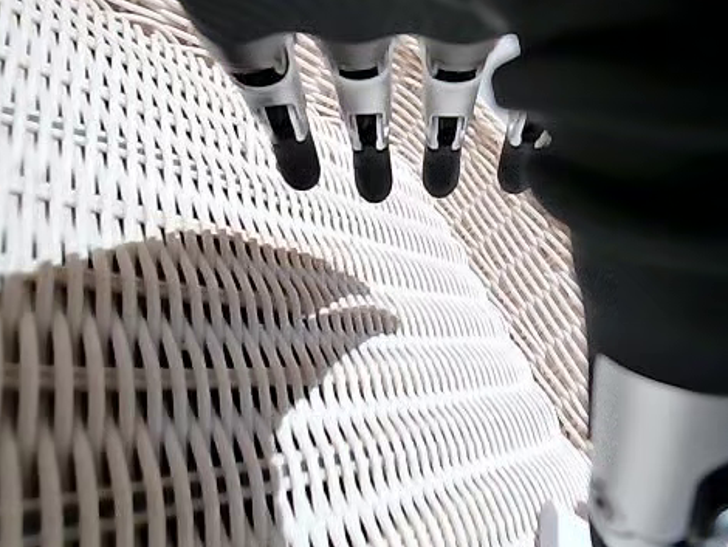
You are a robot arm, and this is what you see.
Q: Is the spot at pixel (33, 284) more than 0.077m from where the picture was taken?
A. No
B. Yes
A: B. Yes
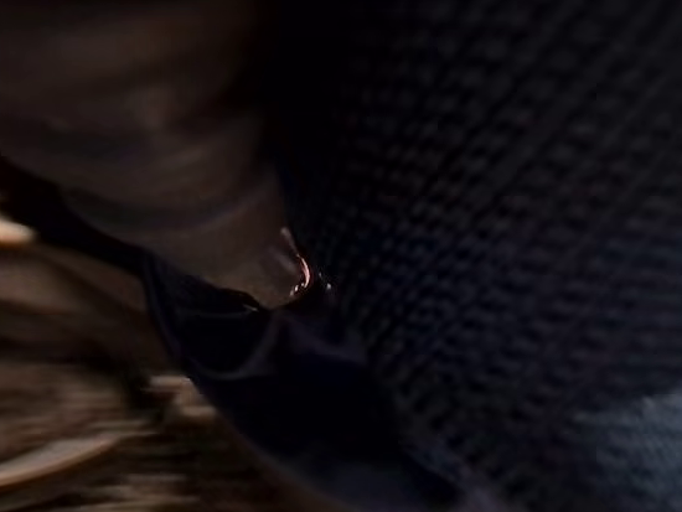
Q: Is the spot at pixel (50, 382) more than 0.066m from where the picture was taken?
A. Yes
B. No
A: A. Yes
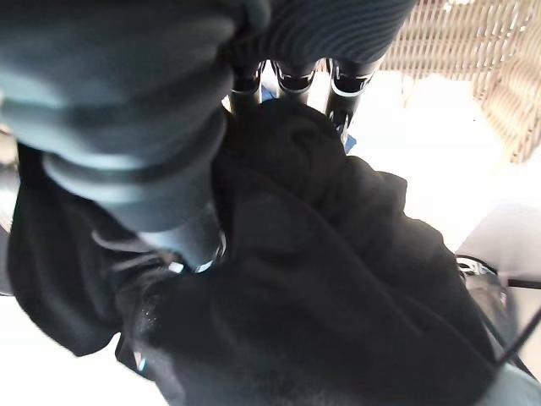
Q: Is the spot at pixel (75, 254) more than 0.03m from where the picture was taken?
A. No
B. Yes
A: B. Yes
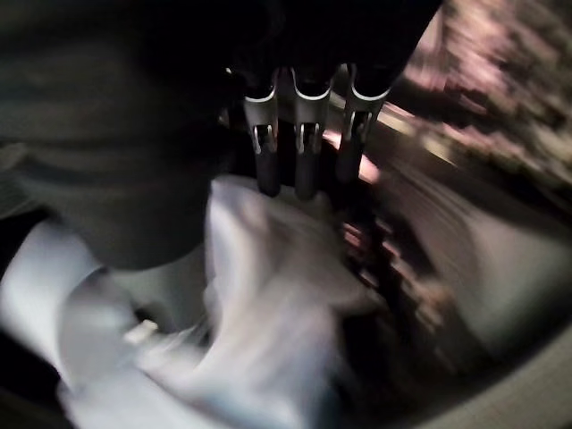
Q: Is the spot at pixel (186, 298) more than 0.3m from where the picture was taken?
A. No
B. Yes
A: A. No
